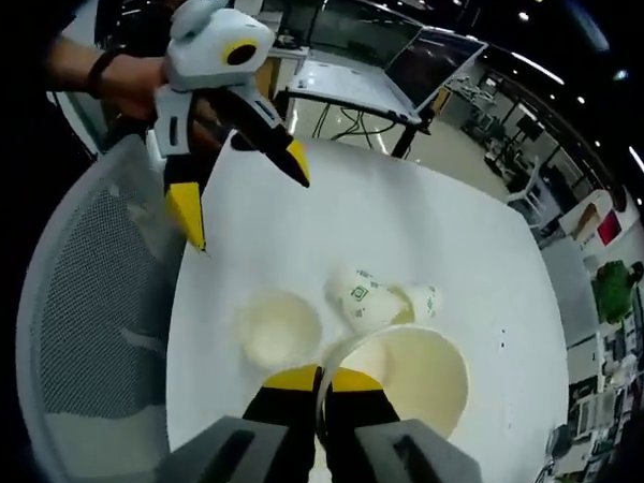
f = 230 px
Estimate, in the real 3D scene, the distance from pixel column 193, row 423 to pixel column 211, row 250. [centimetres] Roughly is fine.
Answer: 24 centimetres
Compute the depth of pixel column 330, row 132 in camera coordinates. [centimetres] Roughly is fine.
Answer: 194 centimetres
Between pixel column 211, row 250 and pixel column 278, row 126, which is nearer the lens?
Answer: pixel column 278, row 126
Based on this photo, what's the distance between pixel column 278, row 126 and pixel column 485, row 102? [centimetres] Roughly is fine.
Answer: 534 centimetres
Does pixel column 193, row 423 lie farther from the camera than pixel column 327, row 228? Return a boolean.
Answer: false
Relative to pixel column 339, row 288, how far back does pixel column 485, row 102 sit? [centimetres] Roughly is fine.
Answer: 285 centimetres
